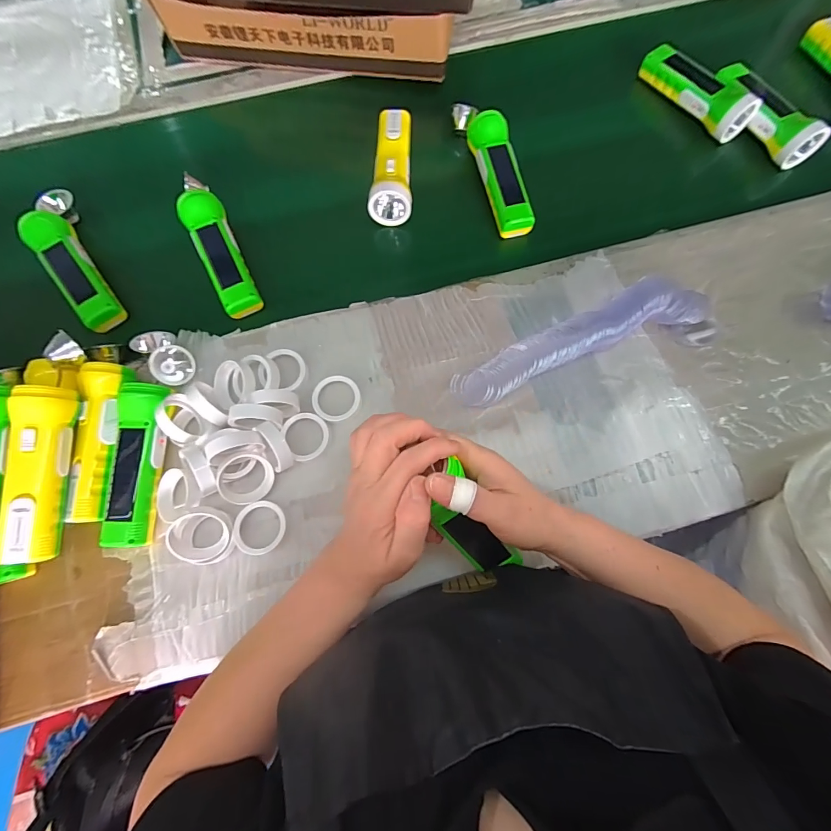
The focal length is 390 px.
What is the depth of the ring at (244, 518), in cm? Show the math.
Edges: (259, 500), (259, 555)
True size: about 5.8 cm
Size in pixels = 555 - 500 = 55 px
Depth = focal length * true size / size in pixels = 390 * 5.8 / 55 = 41.1 cm
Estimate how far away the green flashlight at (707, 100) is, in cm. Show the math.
Edges: (648, 53), (747, 126)
True size: about 16.2 cm
Size in pixels = sqrt((747 - 648)^2 + (126 - 53)^2) = 123 px
Depth = focal length * true size / size in pixels = 390 * 16.2 / 123 = 51.4 cm
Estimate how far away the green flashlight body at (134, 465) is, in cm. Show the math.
Edges: (147, 382), (123, 548)
True size: about 17.6 cm
Size in pixels = sqrt((147 - 123)^2 + (548 - 382)^2) = 168 px
Depth = focal length * true size / size in pixels = 390 * 17.6 / 168 = 40.9 cm
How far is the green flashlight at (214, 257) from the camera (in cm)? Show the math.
Edges: (186, 176), (254, 313)
True size: about 19.0 cm
Size in pixels = sqrt((254 - 186)^2 + (313 - 176)^2) = 153 px
Depth = focal length * true size / size in pixels = 390 * 19.0 / 153 = 48.4 cm
